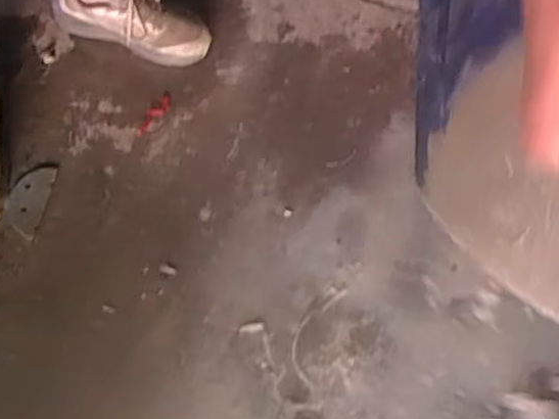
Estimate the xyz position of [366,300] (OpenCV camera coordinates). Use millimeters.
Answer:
(134, 141, 1050)

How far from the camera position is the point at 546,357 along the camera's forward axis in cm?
104.7

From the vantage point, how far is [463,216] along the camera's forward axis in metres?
0.528

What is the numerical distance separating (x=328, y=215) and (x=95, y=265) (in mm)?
385

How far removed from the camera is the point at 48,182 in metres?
1.045

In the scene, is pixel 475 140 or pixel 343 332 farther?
pixel 343 332

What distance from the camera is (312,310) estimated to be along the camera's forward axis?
1.036m

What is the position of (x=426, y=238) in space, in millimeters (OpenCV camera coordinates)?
(236, 46, 1091)

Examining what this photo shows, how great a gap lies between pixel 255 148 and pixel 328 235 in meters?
0.191

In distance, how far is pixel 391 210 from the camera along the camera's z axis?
110.5 cm

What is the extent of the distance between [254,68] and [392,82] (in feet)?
0.820

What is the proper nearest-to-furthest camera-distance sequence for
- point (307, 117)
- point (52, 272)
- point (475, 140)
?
1. point (475, 140)
2. point (52, 272)
3. point (307, 117)

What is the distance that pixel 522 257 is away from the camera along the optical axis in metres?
0.430

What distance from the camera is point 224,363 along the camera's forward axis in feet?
3.239

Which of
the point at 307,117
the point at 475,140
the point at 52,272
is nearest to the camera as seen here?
the point at 475,140

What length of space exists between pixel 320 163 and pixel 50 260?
0.471 meters

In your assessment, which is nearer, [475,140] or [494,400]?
[475,140]

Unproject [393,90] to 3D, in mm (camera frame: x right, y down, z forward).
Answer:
(204, -214, 1191)

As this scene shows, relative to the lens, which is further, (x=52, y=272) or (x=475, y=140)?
(x=52, y=272)

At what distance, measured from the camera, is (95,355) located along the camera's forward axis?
970mm

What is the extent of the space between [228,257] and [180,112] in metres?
0.272

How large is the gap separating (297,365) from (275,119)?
0.415 metres

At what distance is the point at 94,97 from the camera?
1.118 metres
